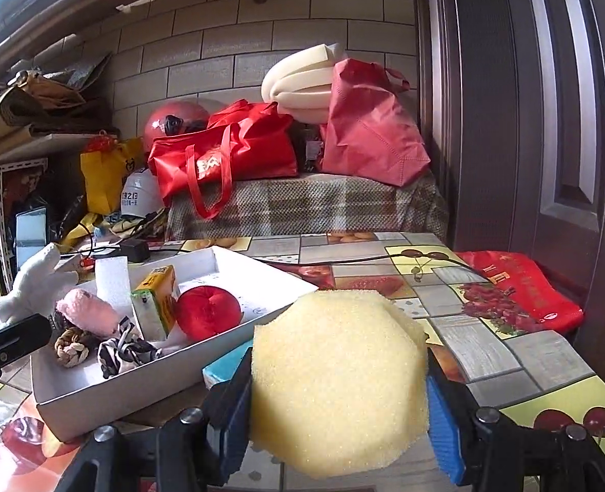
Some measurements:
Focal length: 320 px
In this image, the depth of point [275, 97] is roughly 0.824 metres.
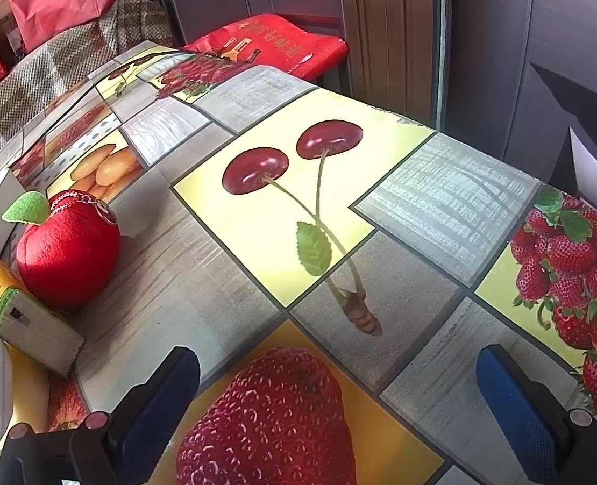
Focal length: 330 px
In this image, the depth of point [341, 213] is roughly 0.153 metres.
